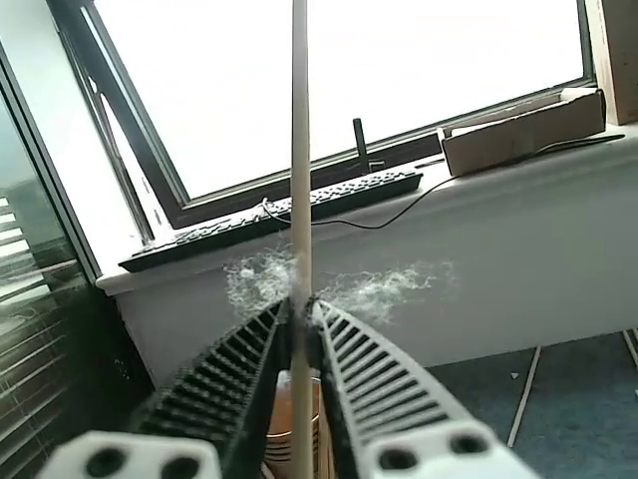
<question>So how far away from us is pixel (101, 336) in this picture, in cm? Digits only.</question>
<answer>74.0</answer>
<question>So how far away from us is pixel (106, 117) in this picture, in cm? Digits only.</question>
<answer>84.4</answer>
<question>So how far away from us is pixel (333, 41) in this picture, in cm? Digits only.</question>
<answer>79.6</answer>
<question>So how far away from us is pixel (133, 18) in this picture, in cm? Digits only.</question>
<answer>80.8</answer>
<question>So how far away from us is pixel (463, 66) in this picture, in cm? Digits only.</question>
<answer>79.7</answer>
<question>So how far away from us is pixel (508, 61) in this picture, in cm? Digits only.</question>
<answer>78.7</answer>
